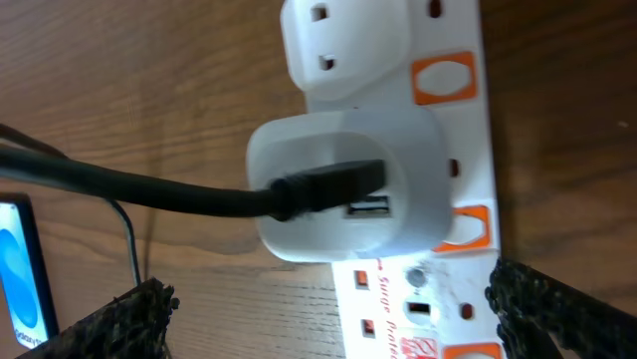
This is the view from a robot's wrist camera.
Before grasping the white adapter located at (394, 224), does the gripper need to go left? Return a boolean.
False
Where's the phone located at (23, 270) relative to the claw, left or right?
Left.
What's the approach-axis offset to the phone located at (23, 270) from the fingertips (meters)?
Around 0.17 m.
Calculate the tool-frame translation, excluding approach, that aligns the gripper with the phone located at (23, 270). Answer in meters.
0.28 m left / 0.14 m down.
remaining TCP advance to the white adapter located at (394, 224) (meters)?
Around 0.01 m.
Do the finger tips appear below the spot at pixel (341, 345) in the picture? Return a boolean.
False.
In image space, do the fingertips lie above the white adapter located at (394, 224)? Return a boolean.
False.
